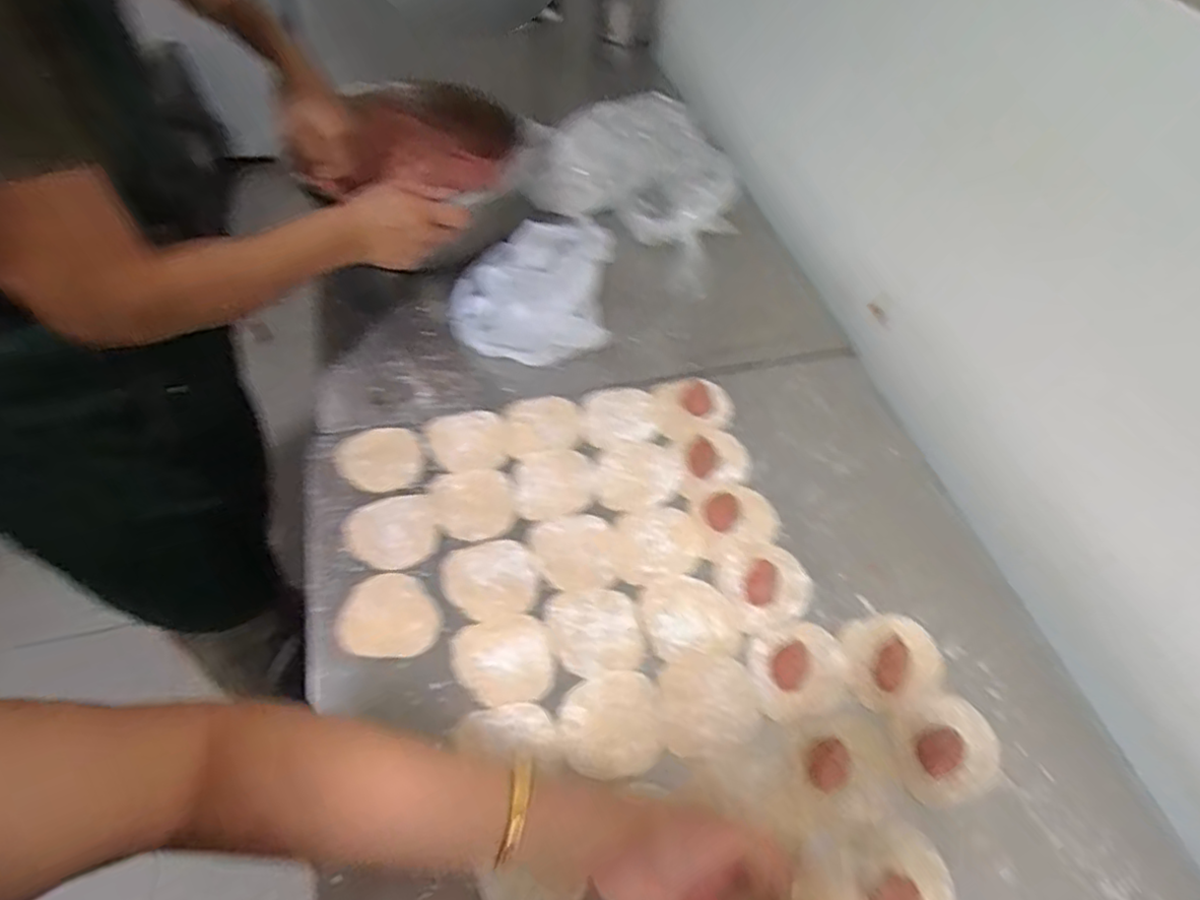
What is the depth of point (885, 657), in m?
0.566
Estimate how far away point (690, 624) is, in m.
0.594
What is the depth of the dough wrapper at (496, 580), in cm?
60.5
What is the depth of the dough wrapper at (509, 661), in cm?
55.9
